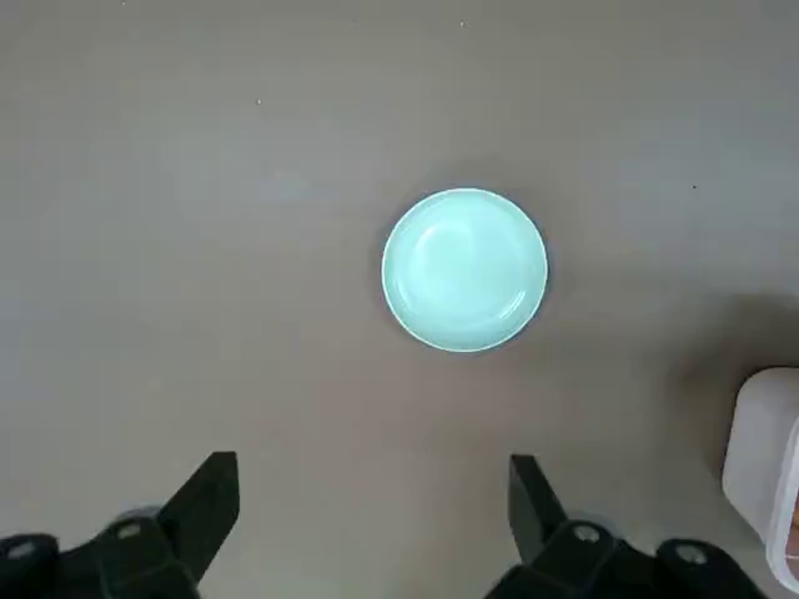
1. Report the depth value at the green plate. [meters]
The distance from the camera to the green plate comes out to 0.608 metres.
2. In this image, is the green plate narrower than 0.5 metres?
Yes.
